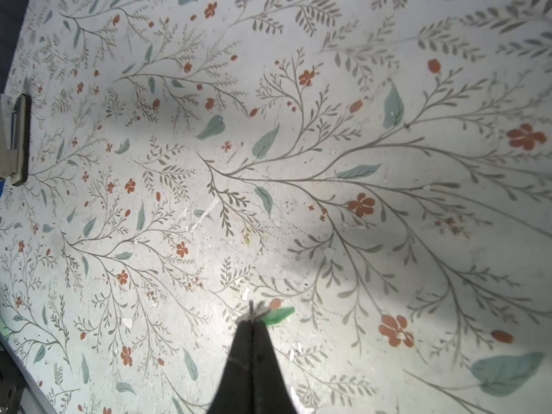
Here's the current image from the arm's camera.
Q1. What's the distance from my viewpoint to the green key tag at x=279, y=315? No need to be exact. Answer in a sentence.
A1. Along the camera's viewing axis, the green key tag at x=279, y=315 is 0.18 m out.

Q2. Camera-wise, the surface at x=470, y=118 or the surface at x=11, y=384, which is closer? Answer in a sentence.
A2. Between the surface at x=470, y=118 and the surface at x=11, y=384, the one closer to the camera is the surface at x=470, y=118.

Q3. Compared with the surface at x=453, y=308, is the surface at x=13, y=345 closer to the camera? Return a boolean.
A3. False

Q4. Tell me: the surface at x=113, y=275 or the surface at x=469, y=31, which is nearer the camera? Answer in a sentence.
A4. Of the surface at x=469, y=31 and the surface at x=113, y=275, the one nearer the lens is the surface at x=469, y=31.

